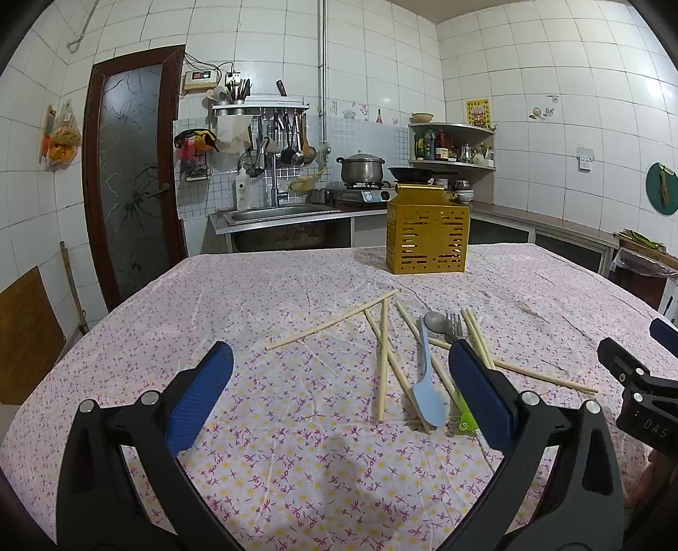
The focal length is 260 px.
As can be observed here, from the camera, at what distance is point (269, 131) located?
4.458 feet

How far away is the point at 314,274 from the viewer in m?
0.48

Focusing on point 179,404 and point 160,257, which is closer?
point 179,404

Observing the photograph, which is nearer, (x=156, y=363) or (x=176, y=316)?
(x=156, y=363)

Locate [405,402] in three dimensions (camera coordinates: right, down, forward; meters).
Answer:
(0.057, 0.108, 0.200)

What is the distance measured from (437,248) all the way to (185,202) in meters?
1.41

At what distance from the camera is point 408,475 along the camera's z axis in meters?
0.13

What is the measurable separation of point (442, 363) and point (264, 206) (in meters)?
1.50

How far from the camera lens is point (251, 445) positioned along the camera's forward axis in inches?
6.22

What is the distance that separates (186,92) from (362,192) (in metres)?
1.22

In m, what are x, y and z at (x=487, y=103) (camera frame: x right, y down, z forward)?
(1.285, -1.475, 1.632)

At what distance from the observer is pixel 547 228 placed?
1.11 m

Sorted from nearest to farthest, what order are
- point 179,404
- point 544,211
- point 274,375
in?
1. point 179,404
2. point 274,375
3. point 544,211

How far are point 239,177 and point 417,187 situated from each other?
119.2 centimetres

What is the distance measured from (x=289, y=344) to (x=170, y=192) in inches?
56.39

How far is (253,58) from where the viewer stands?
116.1 cm

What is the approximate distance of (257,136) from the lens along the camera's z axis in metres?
1.35

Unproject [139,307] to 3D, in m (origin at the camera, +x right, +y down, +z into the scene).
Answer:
(-0.329, 0.055, 0.340)

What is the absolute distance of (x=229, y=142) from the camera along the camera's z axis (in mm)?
1171

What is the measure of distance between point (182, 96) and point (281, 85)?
2.075 feet

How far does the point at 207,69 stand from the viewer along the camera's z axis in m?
1.03

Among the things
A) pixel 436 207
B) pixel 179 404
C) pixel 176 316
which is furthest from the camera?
pixel 436 207

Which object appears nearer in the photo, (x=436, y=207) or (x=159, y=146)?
(x=436, y=207)
